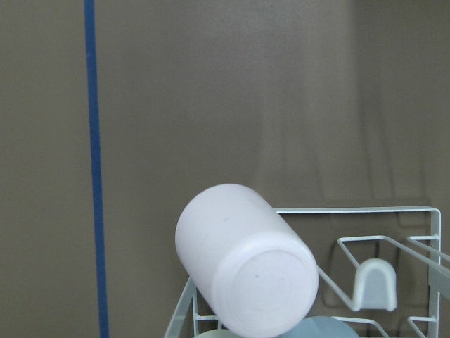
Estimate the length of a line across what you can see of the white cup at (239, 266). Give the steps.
Real size ≈ 5.9 cm
Opposite edges: (204, 297), (287, 224)
Size in the image = sqrt((287 - 204)^2 + (297 - 224)^2) = 111 px
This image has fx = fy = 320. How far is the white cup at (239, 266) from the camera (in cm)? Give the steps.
Depth = focal length * real size / size in the image = 320 * 5.9 / 111 = 17.0 cm
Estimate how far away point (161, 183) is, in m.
0.320
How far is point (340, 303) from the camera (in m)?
0.314
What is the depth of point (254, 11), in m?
0.303
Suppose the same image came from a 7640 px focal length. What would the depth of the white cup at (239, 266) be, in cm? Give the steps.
Depth = focal length * real size / size in the image = 7640 * 5.9 / 111 = 406.1 cm
